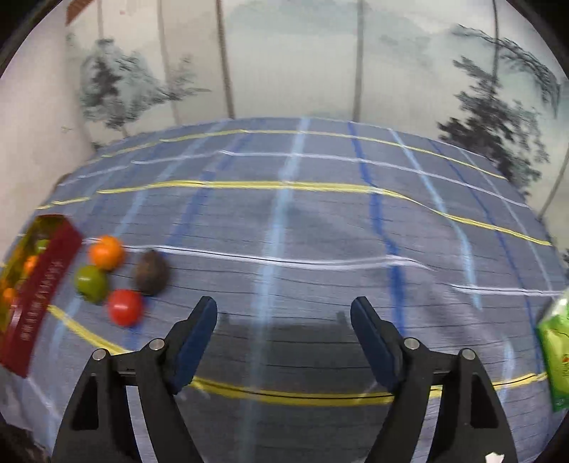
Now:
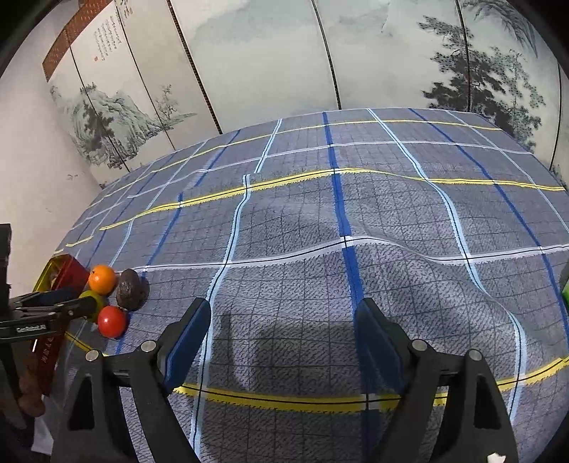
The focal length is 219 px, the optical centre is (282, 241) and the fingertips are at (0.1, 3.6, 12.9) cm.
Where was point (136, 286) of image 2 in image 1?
[160, 269]
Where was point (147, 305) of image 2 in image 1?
[175, 293]
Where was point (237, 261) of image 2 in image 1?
[282, 259]
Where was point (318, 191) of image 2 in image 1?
[357, 204]
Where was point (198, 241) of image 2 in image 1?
[234, 229]
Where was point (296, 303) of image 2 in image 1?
[346, 309]
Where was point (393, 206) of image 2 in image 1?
[420, 233]
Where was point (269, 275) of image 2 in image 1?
[318, 279]
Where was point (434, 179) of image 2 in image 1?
[451, 215]
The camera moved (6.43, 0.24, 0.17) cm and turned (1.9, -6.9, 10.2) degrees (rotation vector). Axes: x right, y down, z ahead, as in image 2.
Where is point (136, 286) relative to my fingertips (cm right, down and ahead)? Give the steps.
Same point in image 1: (160, 269)
Lens distortion: too large to triangulate
Depth by eye ≈ 16.9 cm
Right of the camera ≈ -13.8 cm
Down from the camera ≈ 4.2 cm
From the fingertips = (right, down, depth) - fingertips = (-13.8, 4.2, 16.9) - (0.1, 3.6, 12.9) = (-13.9, 0.6, 4.0) cm
Would the fingertips close on that exact spot? no
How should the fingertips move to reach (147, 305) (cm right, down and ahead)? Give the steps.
Same point in image 1: (175, 293)
Lens distortion: too large to triangulate
Depth by eye ≈ 17.3 cm
Right of the camera ≈ -12.9 cm
Down from the camera ≈ 6.0 cm
From the fingertips = (right, down, depth) - fingertips = (-12.9, 6.0, 17.3) - (0.1, 3.6, 12.9) = (-13.0, 2.4, 4.4) cm
Would the fingertips close on that exact spot? no
